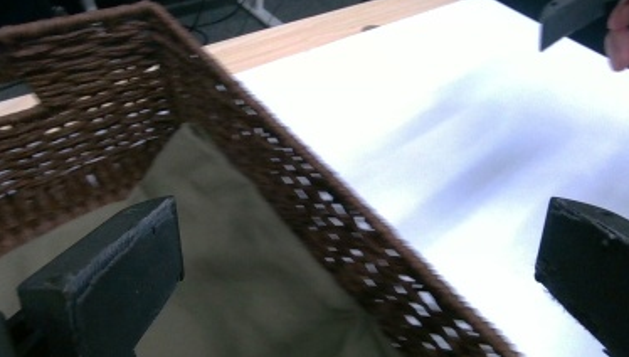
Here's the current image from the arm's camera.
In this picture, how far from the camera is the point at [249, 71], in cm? 41.3
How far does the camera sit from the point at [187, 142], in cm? 24.3
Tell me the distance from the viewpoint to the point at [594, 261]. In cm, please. 7.0
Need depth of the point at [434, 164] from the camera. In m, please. 0.350
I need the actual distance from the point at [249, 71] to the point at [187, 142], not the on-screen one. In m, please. 0.195
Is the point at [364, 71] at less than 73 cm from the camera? Yes.
